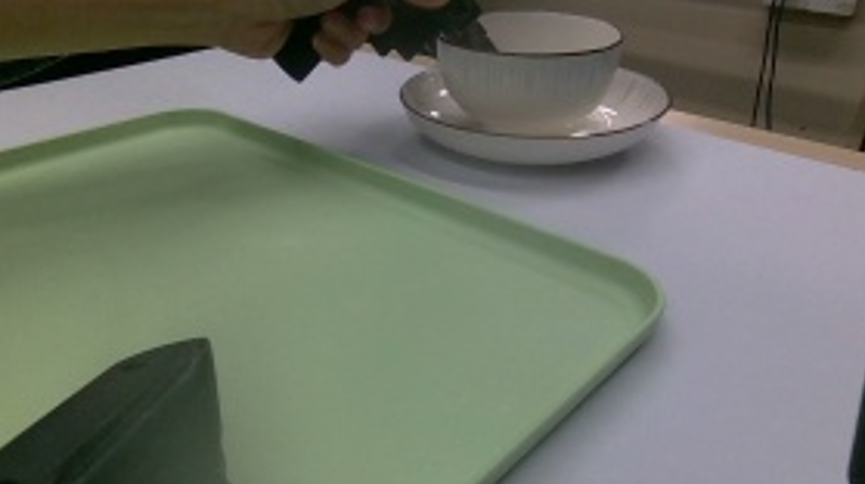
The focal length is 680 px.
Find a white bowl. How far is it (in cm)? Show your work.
Pixel: (528, 85)
Edges: (441, 72), (615, 72)
Span in the image = 615 − 441 = 174 px
Actual span ≈ 10.6 cm
Distance = focal length × actual span / span in the image = 680 × 10.6 / 174 = 41.4 cm
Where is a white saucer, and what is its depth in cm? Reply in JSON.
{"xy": [590, 141], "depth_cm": 38.7}
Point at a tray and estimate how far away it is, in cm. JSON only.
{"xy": [416, 327], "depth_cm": 27.3}
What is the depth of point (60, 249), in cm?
32.2
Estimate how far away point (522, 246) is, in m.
0.321
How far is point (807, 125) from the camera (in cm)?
146.0
